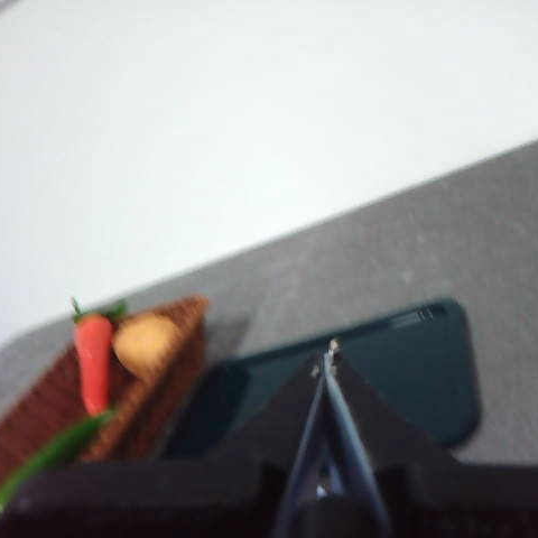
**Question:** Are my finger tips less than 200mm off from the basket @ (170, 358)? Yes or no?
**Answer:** no

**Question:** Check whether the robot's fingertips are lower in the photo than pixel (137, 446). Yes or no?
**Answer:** no

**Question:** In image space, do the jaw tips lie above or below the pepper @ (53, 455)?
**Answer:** above

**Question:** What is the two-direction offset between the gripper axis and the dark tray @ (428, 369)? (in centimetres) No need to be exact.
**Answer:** 8cm right, 14cm down

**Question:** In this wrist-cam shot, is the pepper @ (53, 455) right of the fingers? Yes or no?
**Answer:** no

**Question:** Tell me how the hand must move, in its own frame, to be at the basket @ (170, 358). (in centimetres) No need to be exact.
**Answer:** 14cm left, 17cm down, 30cm forward

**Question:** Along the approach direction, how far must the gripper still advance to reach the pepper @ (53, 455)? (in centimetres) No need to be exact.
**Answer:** 25cm

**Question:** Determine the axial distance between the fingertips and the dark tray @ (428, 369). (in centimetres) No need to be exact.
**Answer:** 23cm

